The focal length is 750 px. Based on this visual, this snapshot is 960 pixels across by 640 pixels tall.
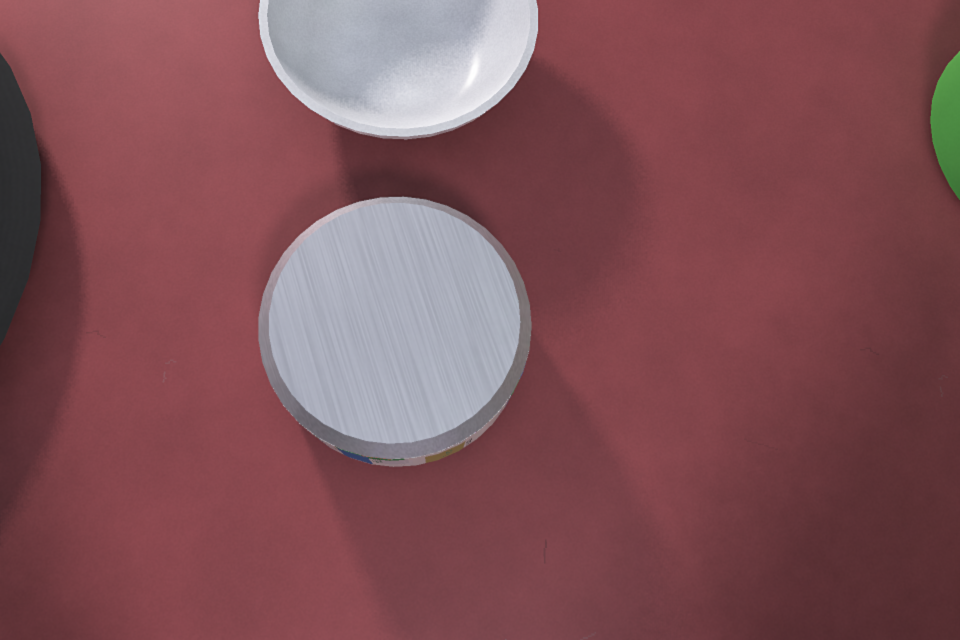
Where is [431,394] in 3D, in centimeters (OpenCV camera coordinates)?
(-1.5, 2.2, 22.6)

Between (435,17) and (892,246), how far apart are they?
19.8cm

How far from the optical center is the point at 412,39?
0.295m

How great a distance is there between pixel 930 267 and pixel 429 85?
0.203 metres

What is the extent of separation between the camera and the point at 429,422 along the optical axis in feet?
0.734

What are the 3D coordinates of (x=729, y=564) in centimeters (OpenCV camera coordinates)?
(8.3, 8.2, 25.1)

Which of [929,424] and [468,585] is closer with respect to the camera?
[468,585]

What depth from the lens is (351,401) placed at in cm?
22.4

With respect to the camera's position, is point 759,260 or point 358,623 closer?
point 358,623

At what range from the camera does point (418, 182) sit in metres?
0.283

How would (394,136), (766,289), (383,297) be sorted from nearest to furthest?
(383,297), (394,136), (766,289)

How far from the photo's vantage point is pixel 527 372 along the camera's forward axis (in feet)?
0.871

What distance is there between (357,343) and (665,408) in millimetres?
111

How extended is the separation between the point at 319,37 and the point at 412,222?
9.9 cm

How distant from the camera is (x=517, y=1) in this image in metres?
0.279

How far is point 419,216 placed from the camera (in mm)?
242

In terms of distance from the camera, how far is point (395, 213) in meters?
0.241
